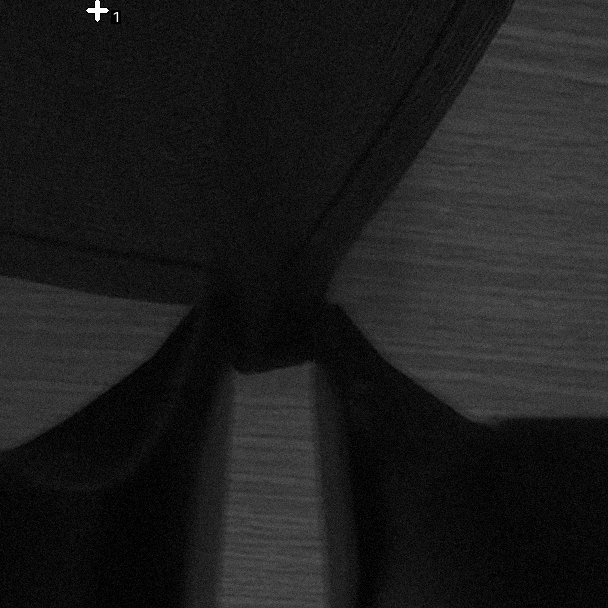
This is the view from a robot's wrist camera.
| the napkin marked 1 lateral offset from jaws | Left by 29mm |
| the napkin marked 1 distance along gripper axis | 27mm |
